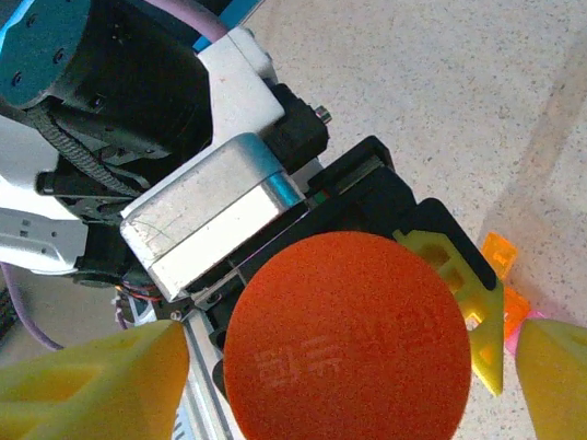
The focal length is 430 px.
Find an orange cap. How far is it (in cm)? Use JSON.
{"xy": [347, 346], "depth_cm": 7.8}
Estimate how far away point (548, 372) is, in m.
0.076
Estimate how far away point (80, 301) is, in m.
0.669
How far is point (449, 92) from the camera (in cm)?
45.9
